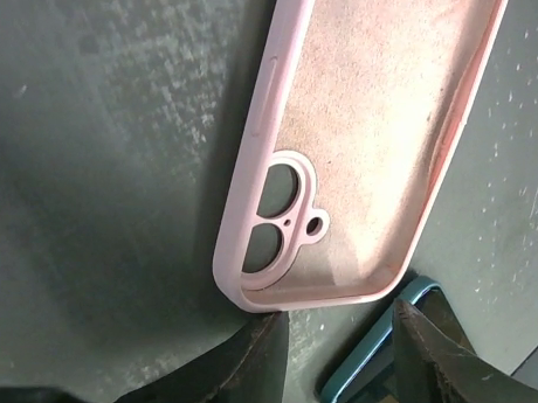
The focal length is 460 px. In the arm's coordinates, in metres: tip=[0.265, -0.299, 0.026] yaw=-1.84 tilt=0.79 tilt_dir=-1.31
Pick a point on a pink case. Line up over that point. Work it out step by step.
Pink case: at (373, 62)
Going straight down, the gripper lands at: (329, 306)
Gap right in the picture ≈ 0.018 m
Gap up in the picture ≈ 0.074 m
Picture right, in the arm's axes = (cos(yaw), sin(yaw)) = (cos(-1.84), sin(-1.84)) = (-0.266, -0.964)
Picture up, in the arm's axes = (-sin(yaw), cos(yaw)) = (0.964, -0.266)
Move = gap right × picture right + gap up × picture up = 0.018 × (-0.266, -0.964) + 0.074 × (0.964, -0.266) = (0.067, -0.037) m
Target = tip + move = (0.265, -0.299) + (0.067, -0.037) = (0.332, -0.336) m
Length of the move = √(0.067² + (-0.037)²) = 0.077 m
Already lined up (within 0.02 m)? 0.077 ≥ 0.02, so no
